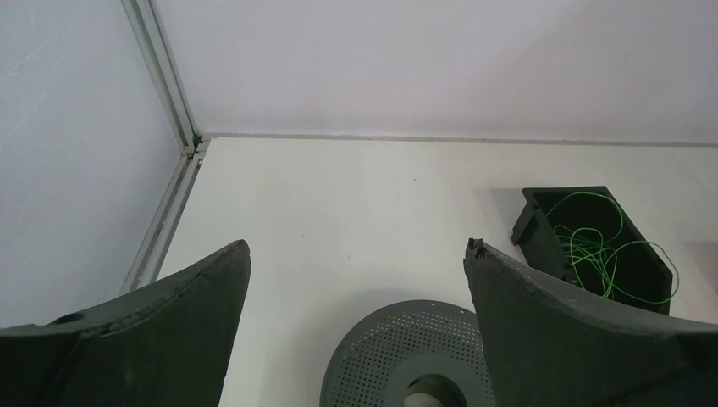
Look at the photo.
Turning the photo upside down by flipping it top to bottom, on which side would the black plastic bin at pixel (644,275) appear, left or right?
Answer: right
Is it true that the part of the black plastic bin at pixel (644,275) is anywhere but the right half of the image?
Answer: no
